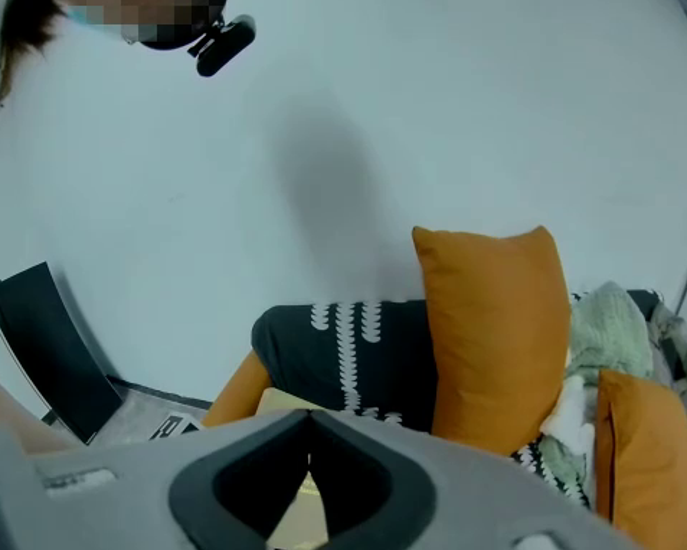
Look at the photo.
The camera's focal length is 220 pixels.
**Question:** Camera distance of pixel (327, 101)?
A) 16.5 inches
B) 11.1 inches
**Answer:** A

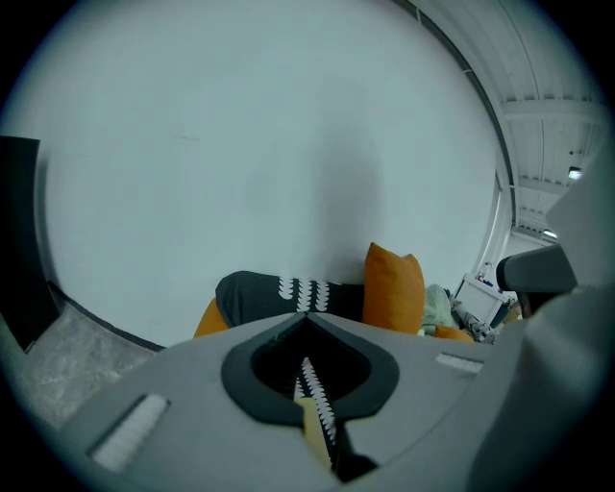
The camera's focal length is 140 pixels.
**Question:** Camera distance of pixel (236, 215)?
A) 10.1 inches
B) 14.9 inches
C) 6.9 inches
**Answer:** B

